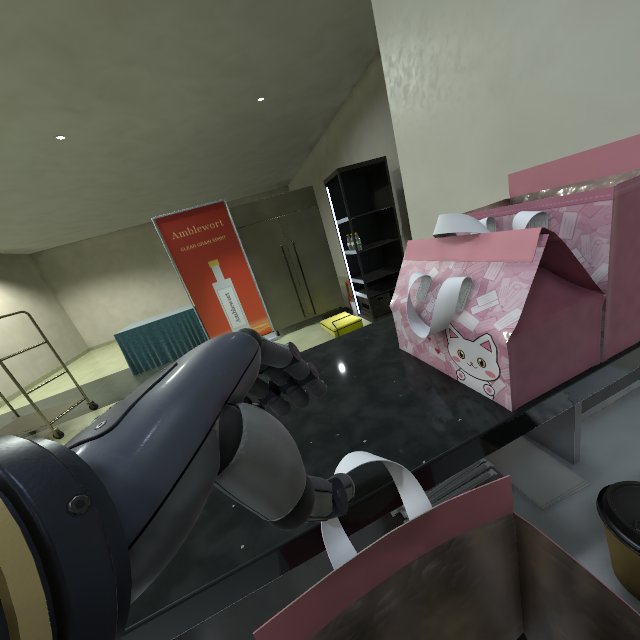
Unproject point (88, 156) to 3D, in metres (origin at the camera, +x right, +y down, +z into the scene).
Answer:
(-2.912, -2.056, 3.254)

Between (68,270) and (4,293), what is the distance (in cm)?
165.3

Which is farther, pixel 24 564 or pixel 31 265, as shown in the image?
pixel 31 265

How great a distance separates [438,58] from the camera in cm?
78.4

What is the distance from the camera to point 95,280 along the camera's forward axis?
7546 millimetres

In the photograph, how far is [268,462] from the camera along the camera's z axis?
9.1cm

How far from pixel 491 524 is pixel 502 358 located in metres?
0.17

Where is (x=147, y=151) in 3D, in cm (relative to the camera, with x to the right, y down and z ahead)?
(-238.5, -232.9, 357.7)

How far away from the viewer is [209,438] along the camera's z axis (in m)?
0.08

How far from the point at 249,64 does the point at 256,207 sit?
1.40 metres

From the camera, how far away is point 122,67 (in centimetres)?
212.6

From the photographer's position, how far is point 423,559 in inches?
9.09

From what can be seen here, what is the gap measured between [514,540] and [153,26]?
3.16 meters

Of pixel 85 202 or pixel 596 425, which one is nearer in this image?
pixel 596 425

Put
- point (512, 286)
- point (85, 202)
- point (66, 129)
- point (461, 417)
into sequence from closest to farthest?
point (512, 286)
point (461, 417)
point (66, 129)
point (85, 202)

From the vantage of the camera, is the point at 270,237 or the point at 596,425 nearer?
the point at 596,425

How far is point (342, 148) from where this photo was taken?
14.681ft

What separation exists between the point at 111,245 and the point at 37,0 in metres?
7.40

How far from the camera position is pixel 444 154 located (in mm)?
883

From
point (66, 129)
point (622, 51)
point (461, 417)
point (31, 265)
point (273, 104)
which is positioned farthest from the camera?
point (31, 265)

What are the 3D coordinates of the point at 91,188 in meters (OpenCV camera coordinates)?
(-3.698, -2.128, 4.187)

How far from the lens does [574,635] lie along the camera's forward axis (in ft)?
0.75

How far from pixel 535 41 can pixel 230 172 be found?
6009mm
